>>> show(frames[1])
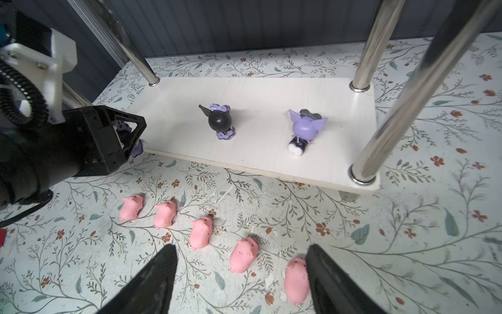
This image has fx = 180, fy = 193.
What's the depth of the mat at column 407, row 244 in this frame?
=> Somewhere near 230 mm.
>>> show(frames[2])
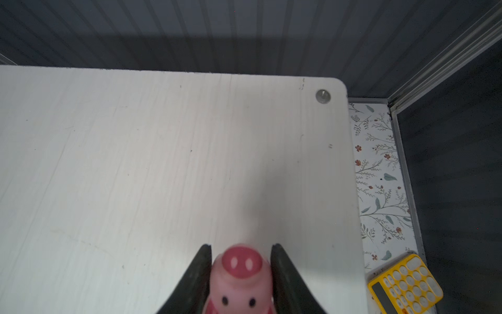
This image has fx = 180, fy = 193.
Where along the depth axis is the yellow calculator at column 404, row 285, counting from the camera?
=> 375 mm.
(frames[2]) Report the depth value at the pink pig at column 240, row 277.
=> 75 mm, roughly.
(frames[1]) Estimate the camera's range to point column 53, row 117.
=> The camera is 172 mm from point column 53, row 117.
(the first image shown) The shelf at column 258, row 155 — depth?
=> Roughly 274 mm.
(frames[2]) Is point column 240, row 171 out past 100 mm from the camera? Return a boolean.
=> true
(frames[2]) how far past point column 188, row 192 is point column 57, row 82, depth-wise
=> Just about 43 mm.
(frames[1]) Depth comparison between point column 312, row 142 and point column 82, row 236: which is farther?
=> Looks like point column 82, row 236.
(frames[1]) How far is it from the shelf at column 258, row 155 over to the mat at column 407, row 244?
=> About 225 mm apart.
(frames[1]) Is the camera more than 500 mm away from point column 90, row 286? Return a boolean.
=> false
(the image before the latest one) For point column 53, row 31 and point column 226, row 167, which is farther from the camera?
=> The farther one is point column 226, row 167.
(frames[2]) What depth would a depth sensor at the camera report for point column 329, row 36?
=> Depth: 382 mm.
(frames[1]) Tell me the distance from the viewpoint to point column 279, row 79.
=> Close to 353 mm.
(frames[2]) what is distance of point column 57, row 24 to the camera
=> Close to 411 mm.
